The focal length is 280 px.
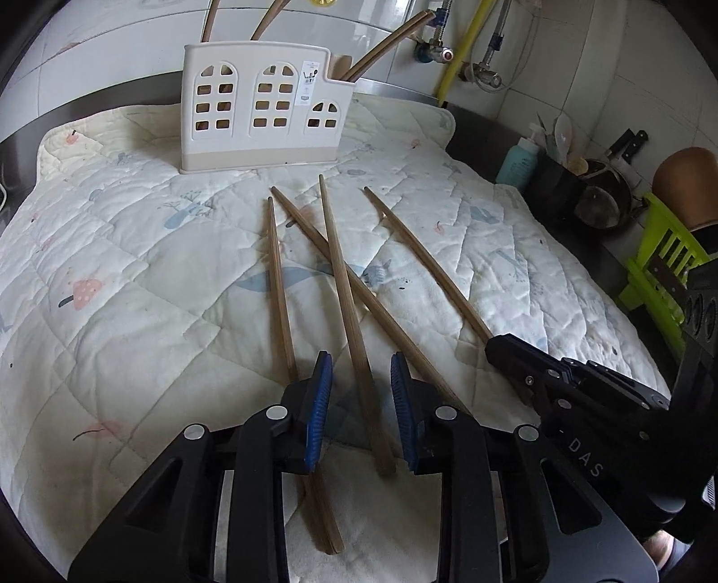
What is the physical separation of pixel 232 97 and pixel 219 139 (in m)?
0.047

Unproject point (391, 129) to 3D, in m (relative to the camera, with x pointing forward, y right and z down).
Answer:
(0.447, 0.053, -0.295)

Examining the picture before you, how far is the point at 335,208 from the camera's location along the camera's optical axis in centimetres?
23.3

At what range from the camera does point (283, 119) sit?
0.797 ft

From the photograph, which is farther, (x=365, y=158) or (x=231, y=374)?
(x=365, y=158)

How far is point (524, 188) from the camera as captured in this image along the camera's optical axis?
0.465 metres

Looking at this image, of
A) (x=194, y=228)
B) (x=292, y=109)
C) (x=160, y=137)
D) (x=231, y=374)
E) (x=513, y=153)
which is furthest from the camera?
(x=513, y=153)

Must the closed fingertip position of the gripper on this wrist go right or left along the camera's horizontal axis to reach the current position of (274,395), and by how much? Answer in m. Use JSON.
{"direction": "left", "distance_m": 0.038}

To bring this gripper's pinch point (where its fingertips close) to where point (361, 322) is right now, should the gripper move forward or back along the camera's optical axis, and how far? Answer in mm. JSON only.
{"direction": "forward", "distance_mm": 22}

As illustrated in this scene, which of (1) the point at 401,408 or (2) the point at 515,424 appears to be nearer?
(1) the point at 401,408

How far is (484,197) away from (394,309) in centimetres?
29.4

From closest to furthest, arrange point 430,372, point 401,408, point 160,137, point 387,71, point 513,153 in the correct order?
point 401,408 → point 430,372 → point 160,137 → point 387,71 → point 513,153

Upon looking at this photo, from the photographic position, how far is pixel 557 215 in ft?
1.364

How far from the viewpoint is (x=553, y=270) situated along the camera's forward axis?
26.4 centimetres

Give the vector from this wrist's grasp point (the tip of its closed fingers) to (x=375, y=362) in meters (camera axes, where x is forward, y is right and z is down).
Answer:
(0.006, 0.007, 0.002)

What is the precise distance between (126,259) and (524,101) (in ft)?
2.499

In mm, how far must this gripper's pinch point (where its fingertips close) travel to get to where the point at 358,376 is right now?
8

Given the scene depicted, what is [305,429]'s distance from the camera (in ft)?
0.229

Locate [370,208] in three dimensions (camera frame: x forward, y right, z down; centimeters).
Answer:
(24.9, 0.8, -7.6)

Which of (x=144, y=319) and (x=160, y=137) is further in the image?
(x=160, y=137)

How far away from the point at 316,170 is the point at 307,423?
0.280 meters

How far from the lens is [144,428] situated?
80mm

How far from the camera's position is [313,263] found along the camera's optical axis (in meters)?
0.176

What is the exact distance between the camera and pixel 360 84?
0.374 meters

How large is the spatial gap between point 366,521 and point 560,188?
55.1 centimetres

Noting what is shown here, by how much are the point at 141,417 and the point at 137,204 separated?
0.195 m

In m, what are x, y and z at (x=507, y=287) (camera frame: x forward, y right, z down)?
(0.212, 0.123, -0.002)
